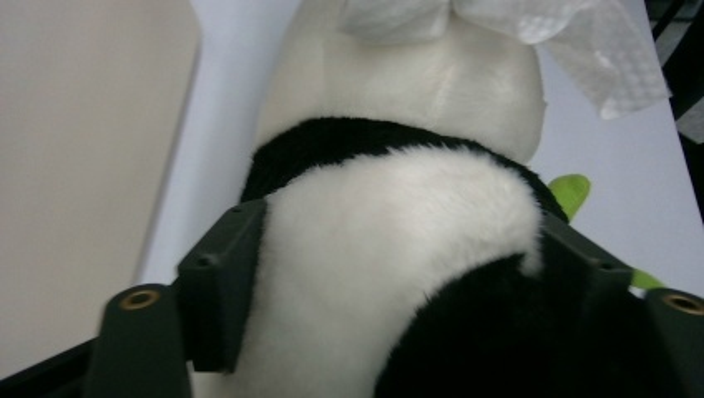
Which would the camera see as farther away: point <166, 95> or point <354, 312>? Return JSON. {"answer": "point <166, 95>"}
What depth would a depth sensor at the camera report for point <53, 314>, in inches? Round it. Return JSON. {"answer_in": 6}
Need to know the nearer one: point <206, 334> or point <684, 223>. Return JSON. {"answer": "point <206, 334>"}
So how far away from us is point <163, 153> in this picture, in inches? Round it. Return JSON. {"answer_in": 9}
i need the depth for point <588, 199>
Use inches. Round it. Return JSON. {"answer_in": 9}
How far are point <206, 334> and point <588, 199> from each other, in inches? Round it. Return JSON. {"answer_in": 9}
